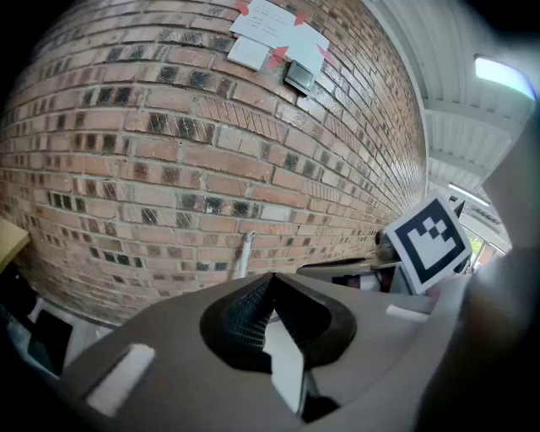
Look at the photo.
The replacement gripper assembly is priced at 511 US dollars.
### which is nearer, the point at (253,237) or the point at (235,170)
Answer in a sentence.
Between the point at (253,237) and the point at (235,170), the one that comes first in depth is the point at (235,170).

### What is the Euclidean distance between the point @ (244,256) and the point at (156,192)? Answer in a sentence.
The actual distance between the point @ (244,256) and the point at (156,192) is close to 33.8 centimetres.

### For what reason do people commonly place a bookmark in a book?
People use a bookmark to find the page where they stopped reading.

### Which one's nearer, the point at (299,110) or the point @ (244,256)? Answer in a sentence.
Depth-wise, of the point at (299,110) and the point @ (244,256), the nearer is the point at (299,110).

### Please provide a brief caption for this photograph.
Gripper camera view facing a brick wall

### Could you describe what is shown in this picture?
A wide-angle camera mounted on a gripper looks toward a brick wall with papers attached to it, with a black and white square marker on the right and a lit ceiling above.

### I'd like the distance from the camera to the point at (156,192). Answer in a sentence.
The point at (156,192) lies at roughly 25.9 centimetres from the camera.

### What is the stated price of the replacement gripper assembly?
511 US dollars

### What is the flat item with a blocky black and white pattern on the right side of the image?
It is a square visual marker resembling a fiducial tag.

